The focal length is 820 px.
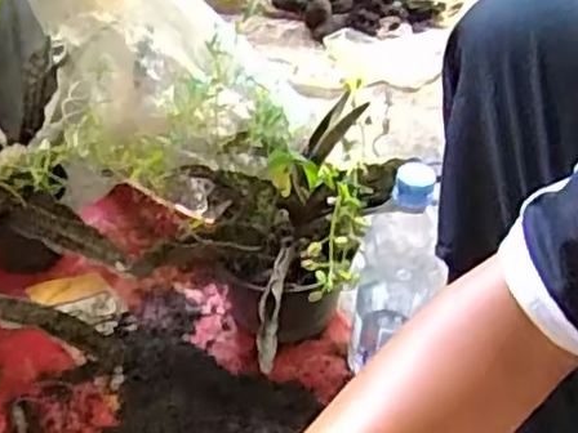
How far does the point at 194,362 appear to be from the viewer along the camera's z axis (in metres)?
0.827

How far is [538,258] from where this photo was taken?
39.7cm

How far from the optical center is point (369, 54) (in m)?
1.223

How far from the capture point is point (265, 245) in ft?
2.578

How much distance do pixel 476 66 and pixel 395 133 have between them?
577 millimetres

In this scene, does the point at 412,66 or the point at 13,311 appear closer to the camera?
the point at 13,311

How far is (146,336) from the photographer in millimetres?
847

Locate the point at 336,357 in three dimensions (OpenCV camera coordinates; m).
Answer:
(0.048, 0.144, 0.839)

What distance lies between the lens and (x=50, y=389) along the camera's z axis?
79.6cm

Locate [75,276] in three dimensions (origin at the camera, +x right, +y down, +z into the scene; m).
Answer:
(-0.236, 0.066, 0.904)

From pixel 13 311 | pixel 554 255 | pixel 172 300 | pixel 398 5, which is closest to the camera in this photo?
pixel 554 255

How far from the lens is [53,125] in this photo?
2.916 ft

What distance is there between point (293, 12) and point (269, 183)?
0.623 meters

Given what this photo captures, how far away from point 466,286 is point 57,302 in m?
0.581

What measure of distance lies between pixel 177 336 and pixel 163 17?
1.292ft

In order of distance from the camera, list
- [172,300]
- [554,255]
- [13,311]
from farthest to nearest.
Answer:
[172,300]
[13,311]
[554,255]

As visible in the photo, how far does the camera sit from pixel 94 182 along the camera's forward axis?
1.031 m

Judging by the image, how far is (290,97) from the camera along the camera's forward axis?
1.148 m

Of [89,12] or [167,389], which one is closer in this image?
[167,389]

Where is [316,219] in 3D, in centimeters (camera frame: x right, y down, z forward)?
(2.7, 0.3, 79.5)

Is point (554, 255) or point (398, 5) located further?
point (398, 5)

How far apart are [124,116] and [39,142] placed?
151 mm

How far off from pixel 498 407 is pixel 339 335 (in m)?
0.466
